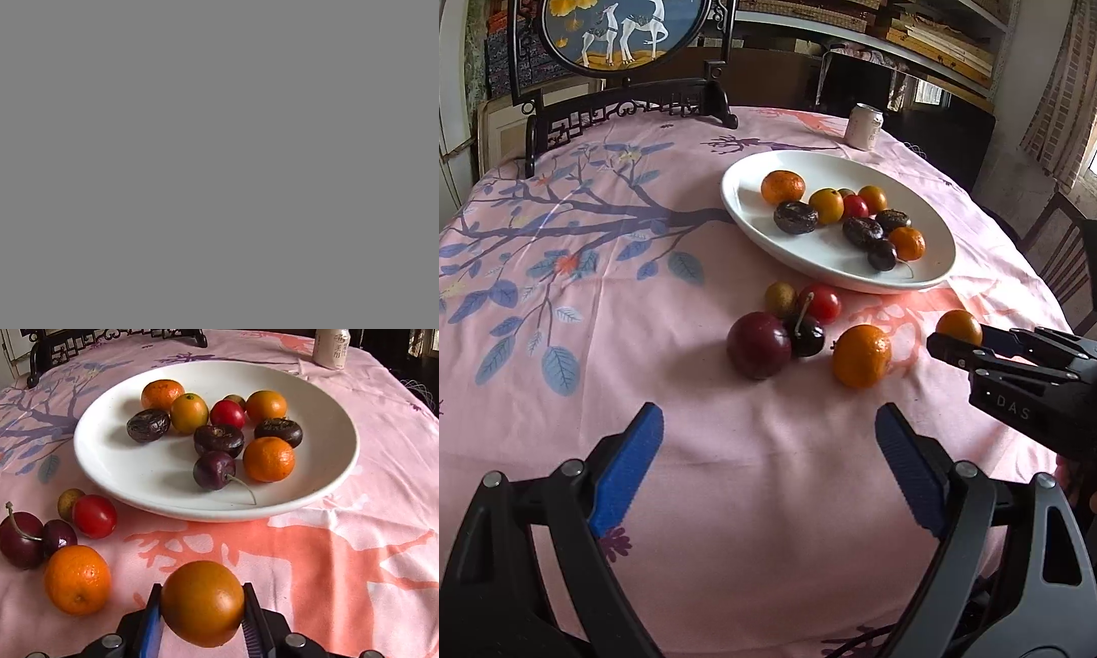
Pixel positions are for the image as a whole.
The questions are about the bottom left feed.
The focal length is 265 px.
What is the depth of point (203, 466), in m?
0.175
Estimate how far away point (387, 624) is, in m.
0.127
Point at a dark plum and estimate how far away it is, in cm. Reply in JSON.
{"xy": [21, 541], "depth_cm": 14.4}
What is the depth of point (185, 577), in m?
0.107
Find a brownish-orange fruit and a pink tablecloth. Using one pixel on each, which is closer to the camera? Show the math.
Brownish-orange fruit: pixel (202, 602), depth ≈ 9.8 cm
Pink tablecloth: pixel (402, 545), depth ≈ 15.9 cm
Comparison: 9.8 < 15.9
Closer: brownish-orange fruit
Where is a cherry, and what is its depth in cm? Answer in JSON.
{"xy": [61, 536], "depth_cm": 15.3}
